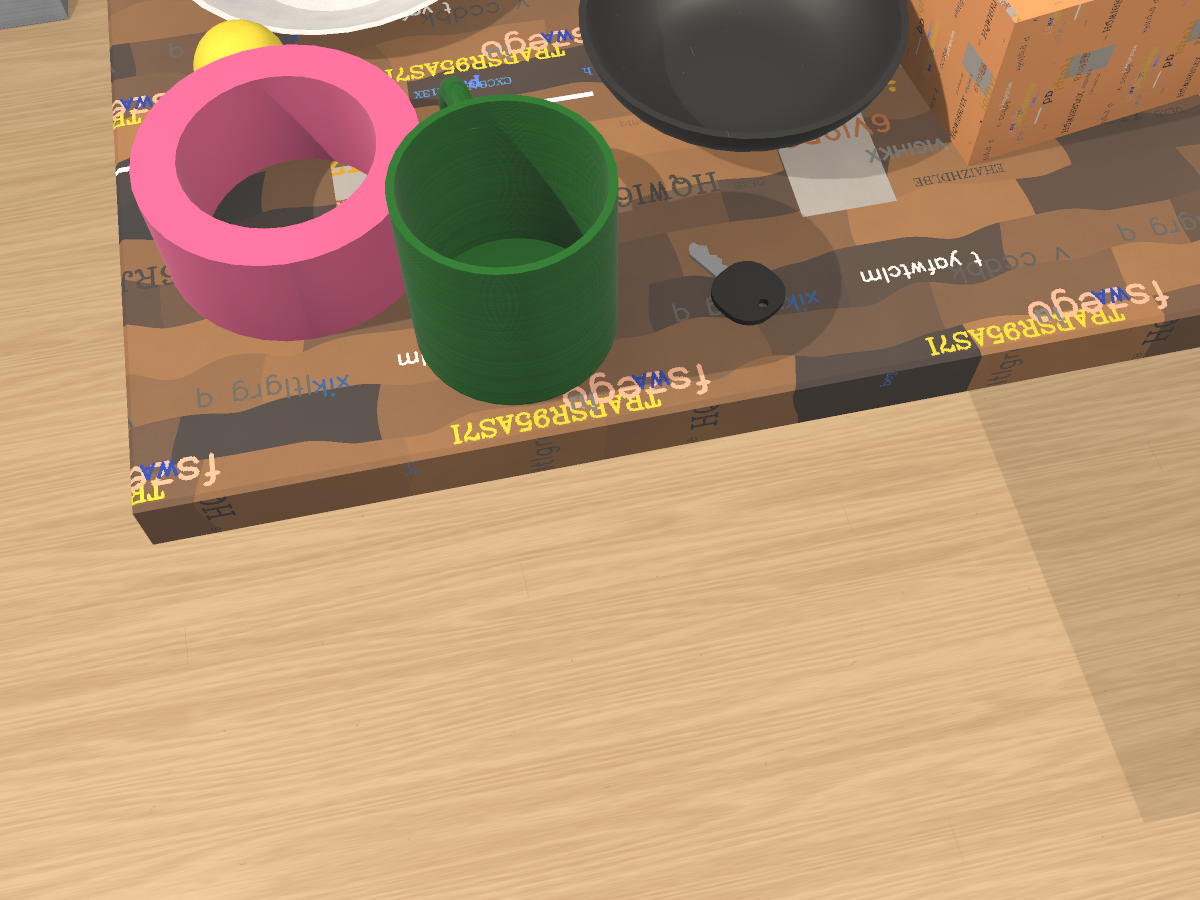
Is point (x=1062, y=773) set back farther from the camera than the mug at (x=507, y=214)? Yes
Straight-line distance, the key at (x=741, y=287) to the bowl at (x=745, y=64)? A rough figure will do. About 12 centimetres
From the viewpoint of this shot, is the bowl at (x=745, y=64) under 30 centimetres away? No
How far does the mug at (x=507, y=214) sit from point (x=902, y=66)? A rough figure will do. About 20 centimetres
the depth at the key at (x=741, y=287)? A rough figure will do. About 54 centimetres
